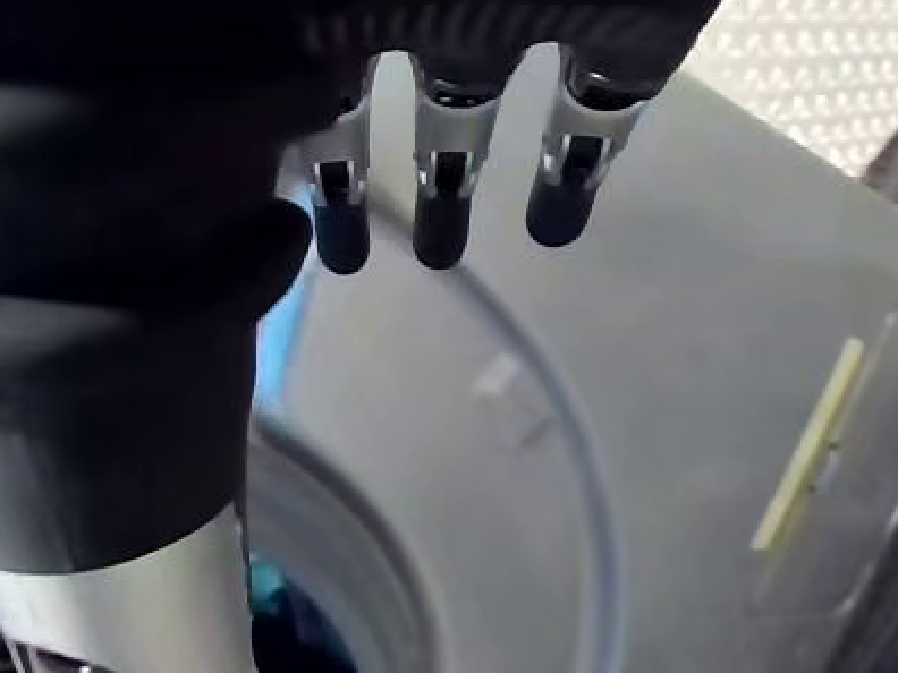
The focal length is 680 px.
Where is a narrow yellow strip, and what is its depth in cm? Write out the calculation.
Position in the image: (790, 495)
Edge pixels: (764, 552), (862, 342)
Apparent size = sqrt((862 - 764)^2 + (552 - 342)^2) = 232 px
Actual size: about 10.3 cm
Distance = focal length * actual size / apparent size = 680 * 10.3 / 232 = 30.2 cm
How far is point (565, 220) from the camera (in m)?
0.15
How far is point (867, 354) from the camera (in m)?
0.30
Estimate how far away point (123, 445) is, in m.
0.06
